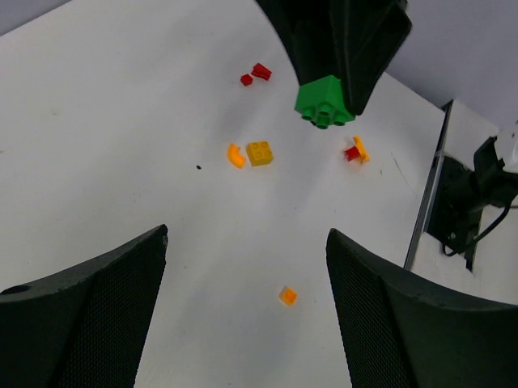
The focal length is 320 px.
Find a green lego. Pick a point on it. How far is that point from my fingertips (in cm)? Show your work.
Where the fingertips would meet: pixel (245, 233), depth ≈ 14.9 cm
Green lego: pixel (324, 105), depth ≈ 21.5 cm
Ahead = object depth - fingertip depth = 21.5 - 14.9 = 6.6 cm
Right of the fingertips ≈ 5.1 cm
Down from the fingertips ≈ -7.9 cm
Straight-line distance = √(ahead² + right² + down²) = √(6.6² + 5.1² + (-7.9)²) = 11.5 cm
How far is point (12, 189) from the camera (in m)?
0.375
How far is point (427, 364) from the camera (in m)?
0.063
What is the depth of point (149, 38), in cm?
54.3
